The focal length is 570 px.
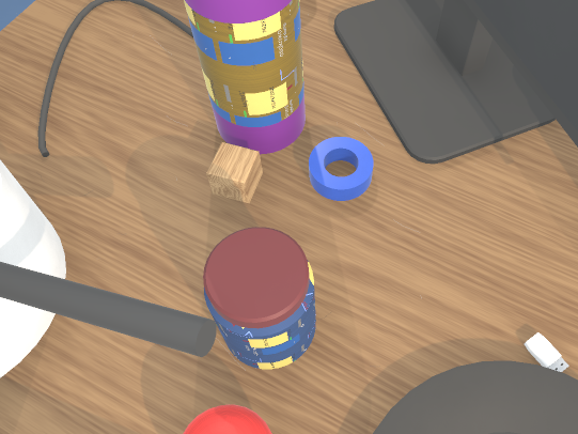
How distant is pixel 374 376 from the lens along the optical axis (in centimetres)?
43.9

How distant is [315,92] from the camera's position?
1.938ft

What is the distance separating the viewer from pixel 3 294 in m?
0.37

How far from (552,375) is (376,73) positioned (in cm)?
33.6

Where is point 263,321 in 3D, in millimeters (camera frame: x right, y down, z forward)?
(-16, 66, 360)

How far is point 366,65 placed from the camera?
59.2 centimetres

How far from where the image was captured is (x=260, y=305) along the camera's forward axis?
0.36 metres

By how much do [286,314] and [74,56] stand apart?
0.42m

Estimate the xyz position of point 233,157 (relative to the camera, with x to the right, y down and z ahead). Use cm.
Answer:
(-4.8, -5.2, 51.0)

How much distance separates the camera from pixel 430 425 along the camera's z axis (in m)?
0.41

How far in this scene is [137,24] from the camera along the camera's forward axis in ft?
2.14

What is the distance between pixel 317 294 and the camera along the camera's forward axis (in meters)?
0.48

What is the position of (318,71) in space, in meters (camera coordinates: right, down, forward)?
(0.032, -0.152, 0.605)

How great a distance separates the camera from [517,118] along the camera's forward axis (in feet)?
1.80
